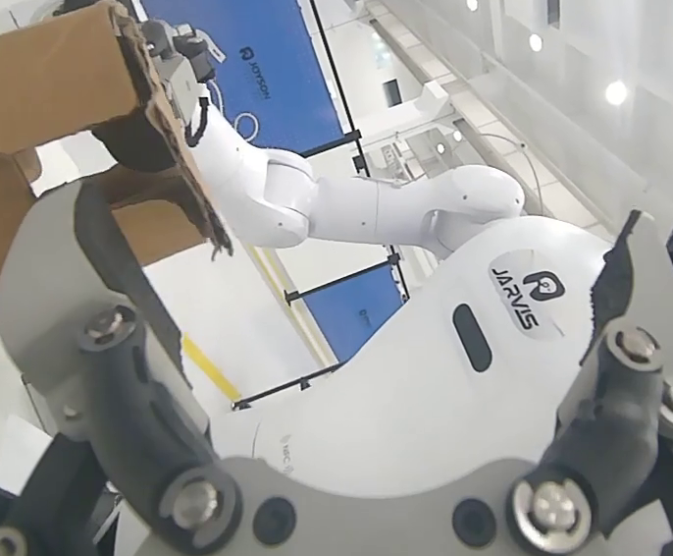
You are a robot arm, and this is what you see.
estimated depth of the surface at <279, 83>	2864 mm
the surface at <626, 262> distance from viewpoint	97 mm
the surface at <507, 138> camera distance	6161 mm
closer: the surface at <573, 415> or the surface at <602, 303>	the surface at <573, 415>
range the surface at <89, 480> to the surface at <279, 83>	3069 mm
